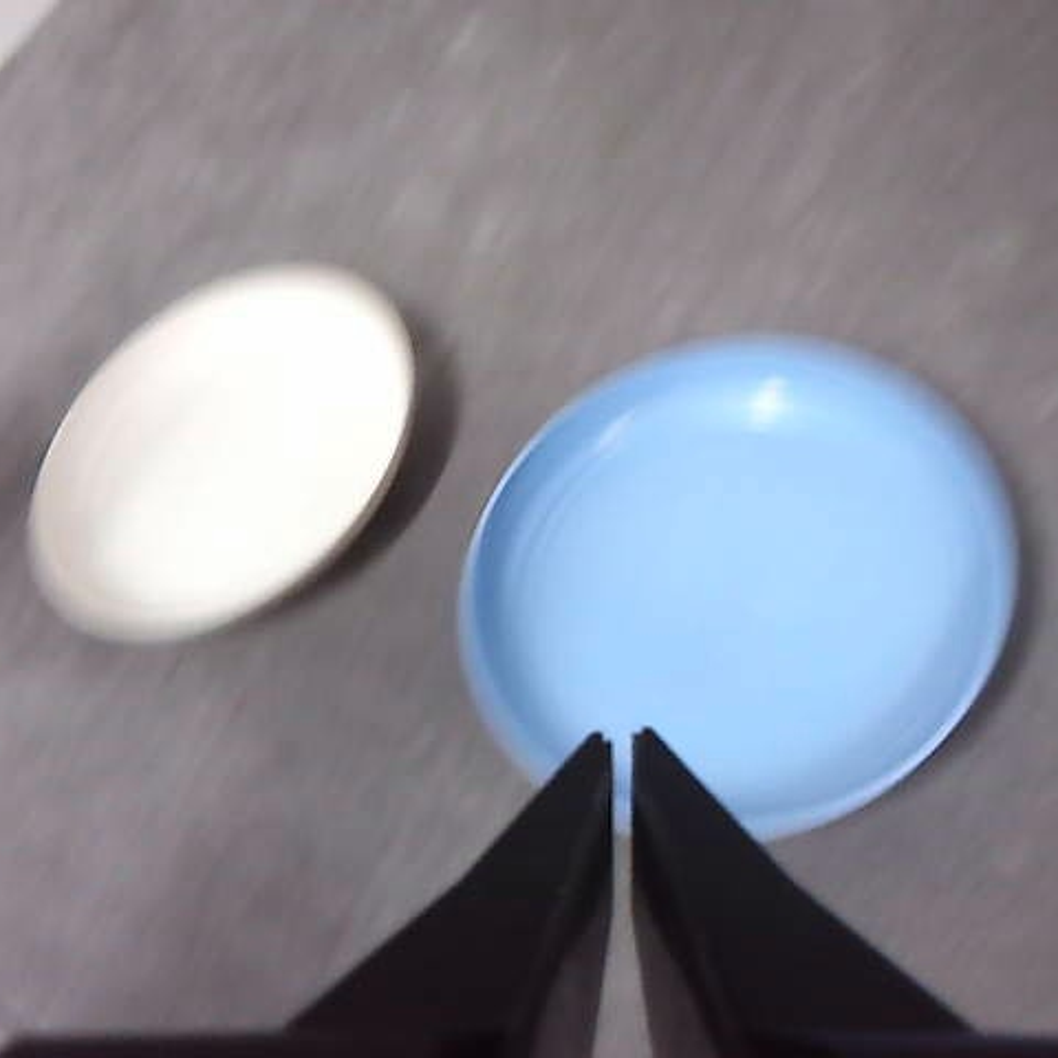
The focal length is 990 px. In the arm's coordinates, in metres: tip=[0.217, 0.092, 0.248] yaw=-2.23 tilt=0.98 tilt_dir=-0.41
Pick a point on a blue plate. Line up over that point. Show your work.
Blue plate: at (748, 552)
Going straight down, the gripper lands at: (869, 1005)
Error right in the picture ≈ -0.023 m
Error up in the picture ≈ 0.158 m
Picture right, in the arm's axes = (cos(yaw), sin(yaw)) = (cos(-2.23), sin(-2.23)) = (-0.612, -0.790)
Picture up, in the arm's axes = (-sin(yaw), cos(yaw)) = (0.790, -0.612)
Move = error right * picture right + error up * picture up = -0.023 * (-0.612, -0.790) + 0.158 * (0.790, -0.612) = (0.139, -0.079) m
New position = tip + move = (0.217, 0.092) + (0.139, -0.079) = (0.356, 0.013) m
Distance to move = sqrt(0.139^2 + (-0.079)^2) = 0.160 m
Lined up before moving (within 0.02 m)? 0.160 >= 0.02, so no
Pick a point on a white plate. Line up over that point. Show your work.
White plate: at (225, 452)
Going straight down, the gripper lands at: (869, 1005)
Error right in the picture ≈ -0.275 m
Error up in the picture ≈ 0.252 m
Picture right, in the arm's axes = (cos(yaw), sin(yaw)) = (cos(-2.23), sin(-2.23)) = (-0.612, -0.790)
Picture up, in the arm's axes = (-sin(yaw), cos(yaw)) = (0.790, -0.612)
Move = error right * picture right + error up * picture up = -0.275 * (-0.612, -0.790) + 0.252 * (0.790, -0.612) = (0.367, 0.063) m
New position = tip + move = (0.217, 0.092) + (0.367, 0.063) = (0.584, 0.155) m
Distance to move = sqrt(0.367^2 + 0.063^2) = 0.372 m
Lined up before moving (within 0.02 m)? 0.372 >= 0.02, so no
